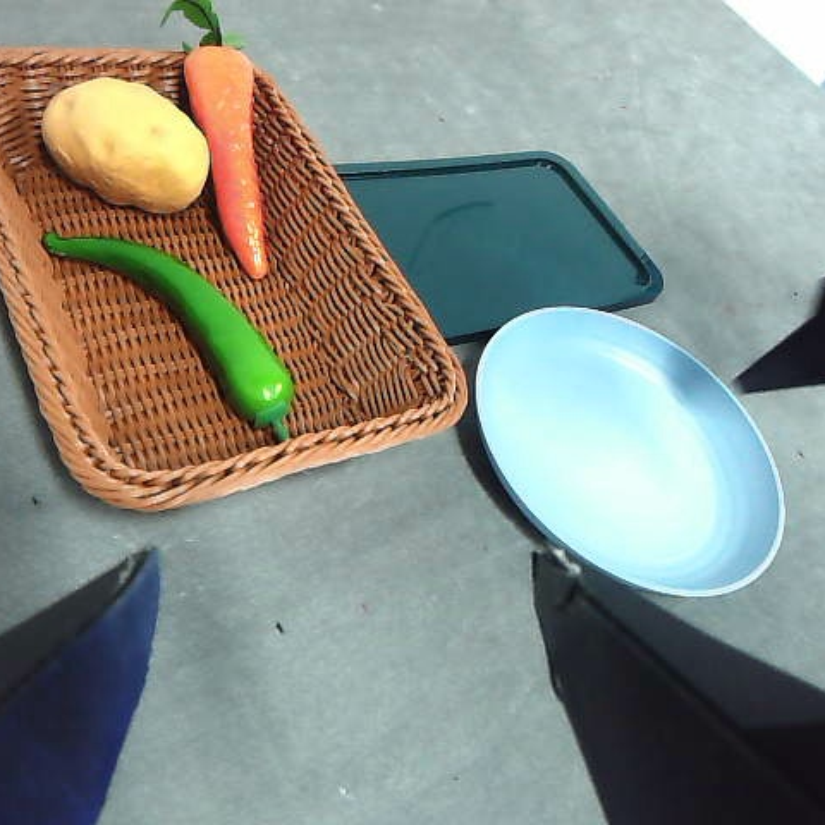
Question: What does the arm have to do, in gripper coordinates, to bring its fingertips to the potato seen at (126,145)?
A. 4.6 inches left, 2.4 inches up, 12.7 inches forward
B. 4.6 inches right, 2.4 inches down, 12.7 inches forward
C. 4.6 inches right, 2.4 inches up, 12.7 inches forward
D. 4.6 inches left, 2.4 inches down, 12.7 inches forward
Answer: A

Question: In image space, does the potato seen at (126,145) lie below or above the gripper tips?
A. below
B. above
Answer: B

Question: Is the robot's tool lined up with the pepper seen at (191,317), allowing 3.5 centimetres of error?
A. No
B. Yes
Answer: A

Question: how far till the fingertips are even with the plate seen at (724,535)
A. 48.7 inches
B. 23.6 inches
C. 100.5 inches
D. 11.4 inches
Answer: D

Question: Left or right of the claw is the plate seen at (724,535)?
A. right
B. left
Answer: A

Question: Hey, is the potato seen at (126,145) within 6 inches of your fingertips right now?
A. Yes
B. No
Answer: B

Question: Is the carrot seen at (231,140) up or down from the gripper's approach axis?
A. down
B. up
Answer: B

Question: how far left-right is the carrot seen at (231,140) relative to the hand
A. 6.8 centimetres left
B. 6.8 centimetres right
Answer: A

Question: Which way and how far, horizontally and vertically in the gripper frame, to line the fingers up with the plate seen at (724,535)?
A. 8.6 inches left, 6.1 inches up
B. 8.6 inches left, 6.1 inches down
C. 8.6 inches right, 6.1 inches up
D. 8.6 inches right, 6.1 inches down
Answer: D

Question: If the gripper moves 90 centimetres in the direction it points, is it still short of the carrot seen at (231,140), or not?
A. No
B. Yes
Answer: A

